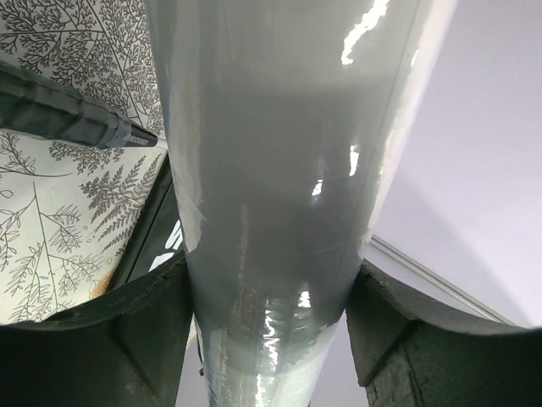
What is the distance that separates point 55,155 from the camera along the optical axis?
0.583ft

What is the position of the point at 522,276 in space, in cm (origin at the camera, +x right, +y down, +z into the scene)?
(64.1, 18.0, 83.8)

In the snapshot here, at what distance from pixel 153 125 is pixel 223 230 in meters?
0.176

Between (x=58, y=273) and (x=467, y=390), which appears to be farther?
(x=58, y=273)

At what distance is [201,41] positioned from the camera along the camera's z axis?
61 mm

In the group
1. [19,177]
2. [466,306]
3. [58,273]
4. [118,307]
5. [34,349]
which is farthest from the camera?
[466,306]

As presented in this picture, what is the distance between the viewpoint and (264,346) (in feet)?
0.373

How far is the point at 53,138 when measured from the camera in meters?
0.142

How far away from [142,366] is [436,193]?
839 mm

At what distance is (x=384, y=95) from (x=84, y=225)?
22.9 centimetres

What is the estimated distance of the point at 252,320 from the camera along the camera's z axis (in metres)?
0.107

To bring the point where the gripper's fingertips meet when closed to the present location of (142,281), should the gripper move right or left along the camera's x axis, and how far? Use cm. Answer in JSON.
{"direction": "left", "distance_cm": 3.6}

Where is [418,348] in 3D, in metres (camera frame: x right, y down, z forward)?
(0.029, 0.029, 0.066)

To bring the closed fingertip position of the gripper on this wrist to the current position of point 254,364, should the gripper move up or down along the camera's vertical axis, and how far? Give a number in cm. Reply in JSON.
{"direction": "down", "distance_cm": 3.9}

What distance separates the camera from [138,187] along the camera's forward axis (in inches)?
10.35

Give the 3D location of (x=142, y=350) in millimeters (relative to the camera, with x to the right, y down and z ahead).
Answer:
(-33, 37, 83)

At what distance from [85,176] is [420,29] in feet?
0.675

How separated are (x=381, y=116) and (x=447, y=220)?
889 mm

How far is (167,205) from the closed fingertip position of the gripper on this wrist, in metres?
0.180

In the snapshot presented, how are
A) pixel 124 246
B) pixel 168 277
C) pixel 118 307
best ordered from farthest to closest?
pixel 124 246, pixel 168 277, pixel 118 307

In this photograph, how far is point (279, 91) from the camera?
0.063m

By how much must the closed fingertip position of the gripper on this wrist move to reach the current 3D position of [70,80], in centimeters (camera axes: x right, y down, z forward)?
(-9.7, -8.1, 1.2)

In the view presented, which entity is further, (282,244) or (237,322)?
(237,322)

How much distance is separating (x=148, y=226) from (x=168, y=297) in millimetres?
205

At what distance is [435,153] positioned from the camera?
0.716 m

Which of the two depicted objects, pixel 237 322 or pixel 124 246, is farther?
pixel 124 246

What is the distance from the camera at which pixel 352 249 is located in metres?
0.097
